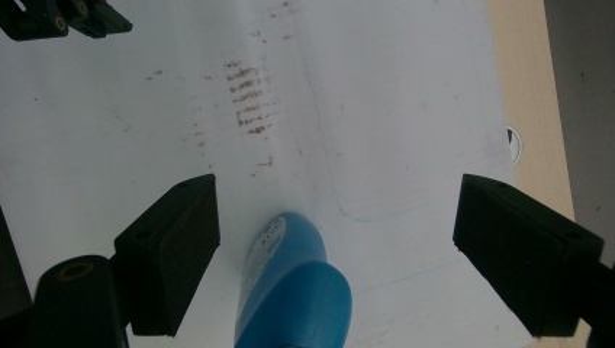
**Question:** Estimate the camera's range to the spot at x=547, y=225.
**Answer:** Looks like 2.7 inches.

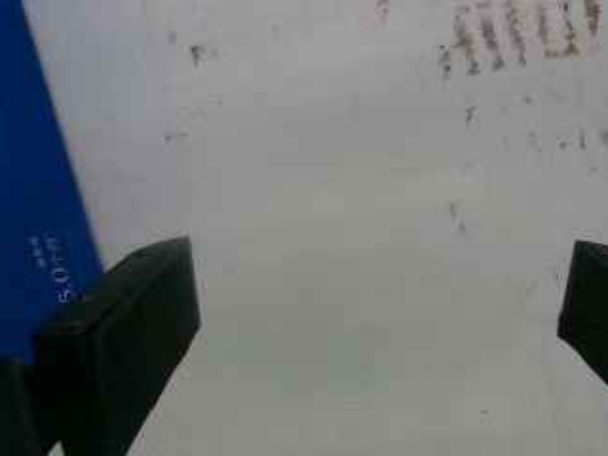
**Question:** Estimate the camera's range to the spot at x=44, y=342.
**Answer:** Looks like 2.5 inches.

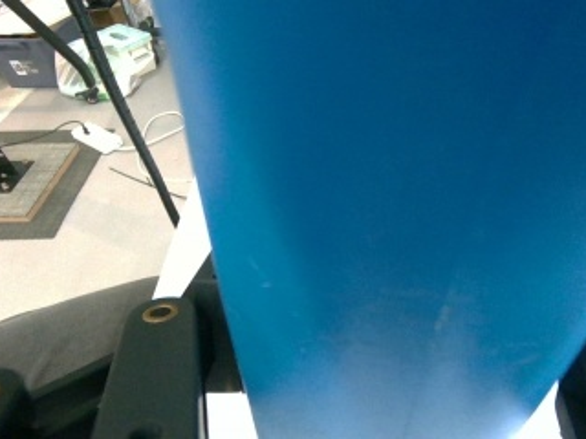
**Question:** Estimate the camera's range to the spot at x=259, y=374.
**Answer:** Looks like 2.8 inches.

